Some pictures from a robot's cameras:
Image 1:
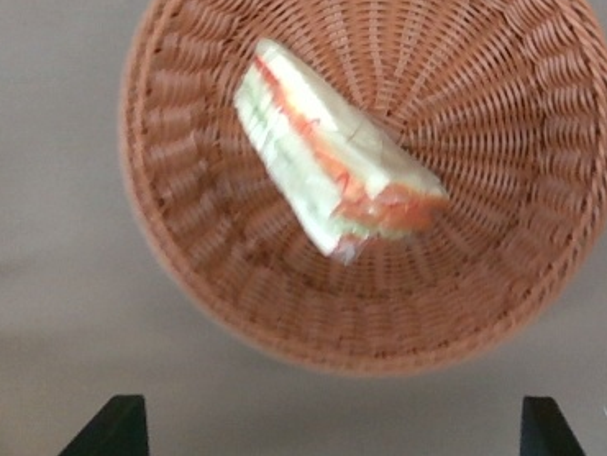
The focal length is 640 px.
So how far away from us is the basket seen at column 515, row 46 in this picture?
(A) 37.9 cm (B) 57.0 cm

A

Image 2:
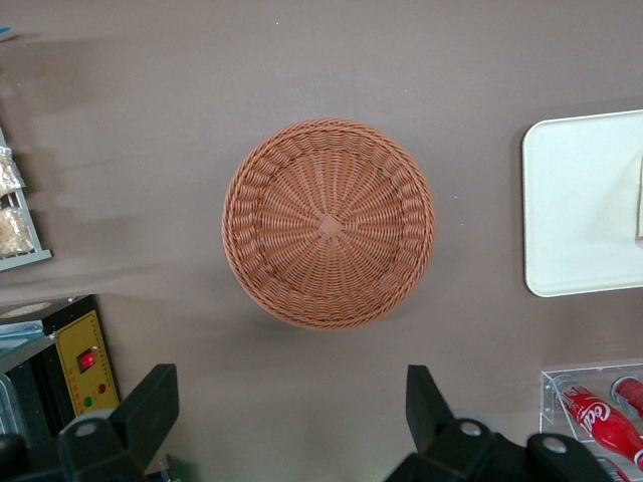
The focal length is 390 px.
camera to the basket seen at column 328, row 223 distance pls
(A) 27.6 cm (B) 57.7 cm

B

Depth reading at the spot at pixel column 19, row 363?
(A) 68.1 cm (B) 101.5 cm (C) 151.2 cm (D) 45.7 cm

D

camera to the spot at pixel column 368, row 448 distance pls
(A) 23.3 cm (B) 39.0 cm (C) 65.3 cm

C

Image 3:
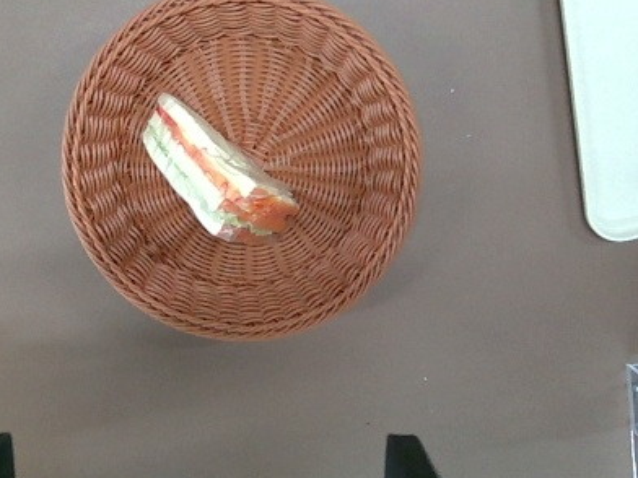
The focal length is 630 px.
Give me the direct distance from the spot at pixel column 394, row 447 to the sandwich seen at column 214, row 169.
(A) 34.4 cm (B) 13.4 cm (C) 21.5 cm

A

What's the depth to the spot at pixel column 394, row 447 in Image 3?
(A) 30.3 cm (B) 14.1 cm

B

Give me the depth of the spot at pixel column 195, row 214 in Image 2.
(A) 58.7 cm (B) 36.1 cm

A

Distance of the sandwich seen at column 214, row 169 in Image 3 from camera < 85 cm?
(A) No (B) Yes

B

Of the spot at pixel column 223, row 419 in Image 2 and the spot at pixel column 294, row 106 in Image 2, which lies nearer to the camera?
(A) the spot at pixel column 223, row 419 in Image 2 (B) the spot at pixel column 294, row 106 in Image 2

B

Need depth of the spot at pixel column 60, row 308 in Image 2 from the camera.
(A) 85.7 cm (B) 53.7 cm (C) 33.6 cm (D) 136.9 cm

B

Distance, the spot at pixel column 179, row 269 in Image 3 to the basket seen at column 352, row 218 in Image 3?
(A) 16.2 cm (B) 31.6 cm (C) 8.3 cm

A

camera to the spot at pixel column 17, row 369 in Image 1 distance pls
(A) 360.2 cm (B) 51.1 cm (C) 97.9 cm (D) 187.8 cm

B

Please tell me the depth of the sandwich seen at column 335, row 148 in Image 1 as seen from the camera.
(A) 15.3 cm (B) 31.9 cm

B

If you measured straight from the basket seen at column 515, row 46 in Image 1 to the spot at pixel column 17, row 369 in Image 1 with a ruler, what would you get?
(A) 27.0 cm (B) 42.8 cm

B

